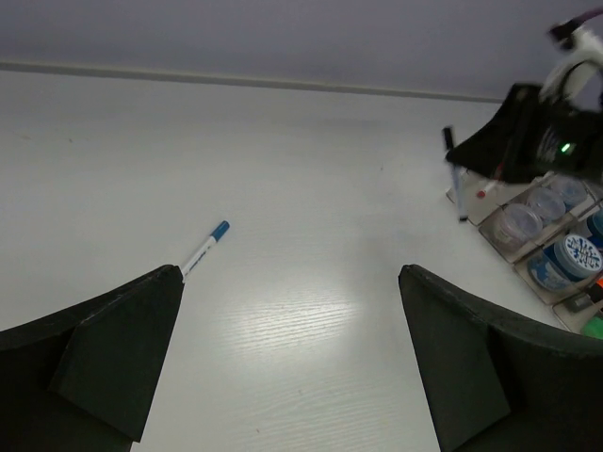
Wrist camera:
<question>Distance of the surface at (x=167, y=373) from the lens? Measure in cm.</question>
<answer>Its depth is about 37.3 centimetres.</answer>
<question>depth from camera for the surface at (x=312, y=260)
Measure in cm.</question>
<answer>Roughly 48.8 centimetres from the viewpoint.</answer>
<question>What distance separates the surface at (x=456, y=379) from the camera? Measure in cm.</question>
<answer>Maybe 9.8 centimetres.</answer>
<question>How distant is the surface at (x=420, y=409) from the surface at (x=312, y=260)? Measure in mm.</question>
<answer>Just about 217 millimetres.</answer>
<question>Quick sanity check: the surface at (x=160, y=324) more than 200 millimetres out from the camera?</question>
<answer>No</answer>
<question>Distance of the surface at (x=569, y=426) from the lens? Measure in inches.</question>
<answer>Roughly 2.4 inches.</answer>
